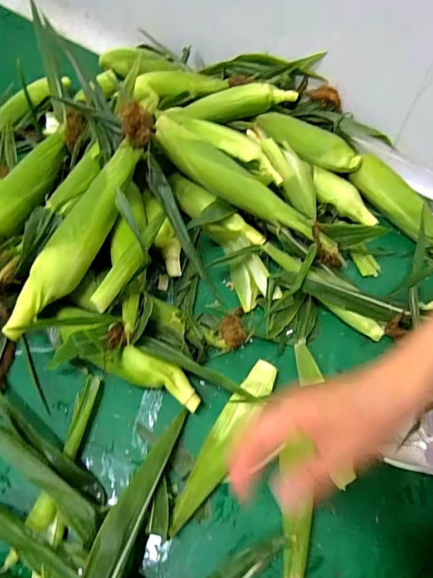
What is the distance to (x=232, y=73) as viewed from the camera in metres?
0.722

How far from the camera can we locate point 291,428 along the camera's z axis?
0.265 metres

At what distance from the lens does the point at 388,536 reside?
0.403 metres

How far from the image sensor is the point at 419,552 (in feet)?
1.294

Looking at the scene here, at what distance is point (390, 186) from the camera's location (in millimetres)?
619

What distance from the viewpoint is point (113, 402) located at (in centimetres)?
47.1

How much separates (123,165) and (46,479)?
0.396 metres

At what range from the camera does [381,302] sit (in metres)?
0.517

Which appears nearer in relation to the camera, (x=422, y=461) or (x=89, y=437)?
(x=422, y=461)

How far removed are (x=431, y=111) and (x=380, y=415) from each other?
528 millimetres

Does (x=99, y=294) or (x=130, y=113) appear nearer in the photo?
(x=99, y=294)

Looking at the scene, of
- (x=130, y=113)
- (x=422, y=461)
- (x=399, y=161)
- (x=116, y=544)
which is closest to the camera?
(x=116, y=544)

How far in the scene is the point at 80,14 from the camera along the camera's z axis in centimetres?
94.4

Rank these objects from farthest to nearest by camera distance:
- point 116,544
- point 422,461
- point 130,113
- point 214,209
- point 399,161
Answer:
point 399,161 > point 214,209 > point 130,113 > point 422,461 > point 116,544

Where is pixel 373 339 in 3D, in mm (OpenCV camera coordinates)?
(210, 70, 515)

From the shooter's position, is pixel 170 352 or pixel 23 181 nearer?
pixel 170 352

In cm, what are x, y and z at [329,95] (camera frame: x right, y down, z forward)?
(18.7, -32.2, 65.9)

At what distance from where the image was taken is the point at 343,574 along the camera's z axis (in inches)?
14.99

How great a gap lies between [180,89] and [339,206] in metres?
0.378

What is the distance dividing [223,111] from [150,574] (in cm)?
67.6

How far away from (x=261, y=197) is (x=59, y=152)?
0.997ft

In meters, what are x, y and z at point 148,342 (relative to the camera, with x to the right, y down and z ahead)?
(-0.085, 0.067, 0.461)

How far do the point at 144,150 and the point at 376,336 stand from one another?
402 mm
